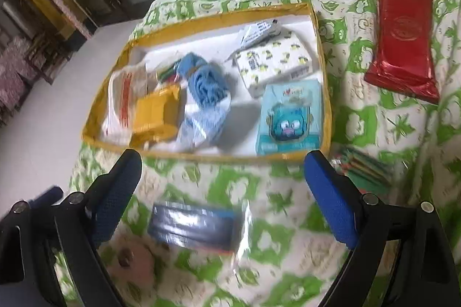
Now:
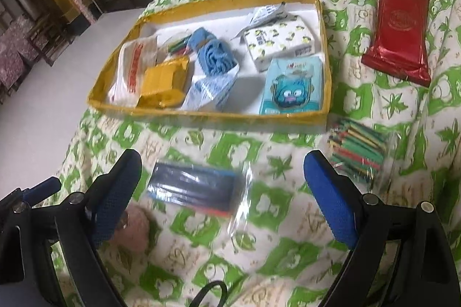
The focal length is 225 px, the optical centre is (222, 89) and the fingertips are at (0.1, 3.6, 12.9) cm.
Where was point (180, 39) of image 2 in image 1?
[169, 64]
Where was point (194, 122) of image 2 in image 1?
[189, 159]
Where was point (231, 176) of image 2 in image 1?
[230, 216]
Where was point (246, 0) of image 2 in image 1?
[236, 17]
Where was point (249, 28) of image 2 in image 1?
[241, 50]
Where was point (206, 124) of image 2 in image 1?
[201, 160]
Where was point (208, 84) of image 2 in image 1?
[199, 119]
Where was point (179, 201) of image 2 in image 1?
[180, 242]
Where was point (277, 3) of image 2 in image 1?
[269, 18]
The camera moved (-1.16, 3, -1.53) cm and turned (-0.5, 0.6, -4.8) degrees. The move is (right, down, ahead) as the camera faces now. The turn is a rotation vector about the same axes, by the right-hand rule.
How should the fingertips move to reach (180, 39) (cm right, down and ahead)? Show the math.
In image 1: (169, 64)
Lens distortion: too large to triangulate
Estimated depth ≈ 30.6 cm
Right of the camera ≈ -5.9 cm
Down from the camera ≈ -7.0 cm
Offset = (right, down, depth) - fingertips = (-5.9, -7.0, 30.6) - (0.1, 3.6, 12.9) = (-6.0, -10.6, 17.7) cm
If I closed now, would that point be between the fingertips? no
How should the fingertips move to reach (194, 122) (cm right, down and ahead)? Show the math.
In image 1: (189, 159)
Lens distortion: too large to triangulate
Estimated depth ≈ 21.6 cm
Right of the camera = (x - centre x) * depth / focal length = (194 - 222) * 21.6 / 225 = -2.7 cm
Down from the camera = (y - centre y) * depth / focal length = (122 - 89) * 21.6 / 225 = 3.2 cm
Offset = (right, down, depth) - fingertips = (-2.7, 3.2, 21.6) - (0.1, 3.6, 12.9) = (-2.8, -0.4, 8.7) cm
If I closed now, would that point be between the fingertips? no
